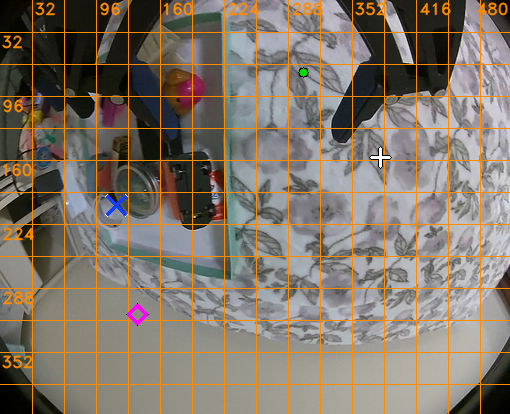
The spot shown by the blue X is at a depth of 8.6 in.
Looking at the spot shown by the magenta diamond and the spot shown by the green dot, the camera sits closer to the spot shown by the green dot.
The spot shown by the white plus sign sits 6.7 in from the camera.
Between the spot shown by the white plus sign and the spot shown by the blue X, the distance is 12.8 in.
